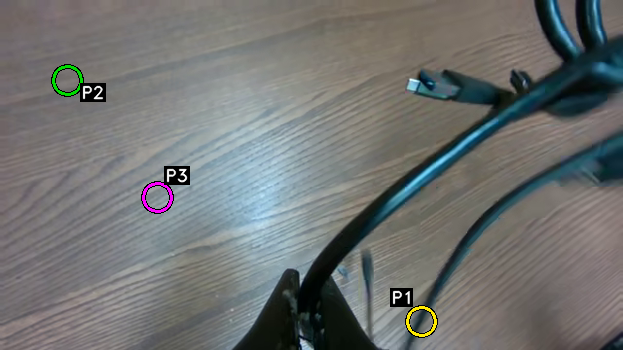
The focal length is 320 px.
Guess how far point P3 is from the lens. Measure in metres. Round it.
0.35 m

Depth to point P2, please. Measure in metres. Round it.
0.35 m

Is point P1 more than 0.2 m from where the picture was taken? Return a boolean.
True

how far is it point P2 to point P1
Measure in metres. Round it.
0.50 m

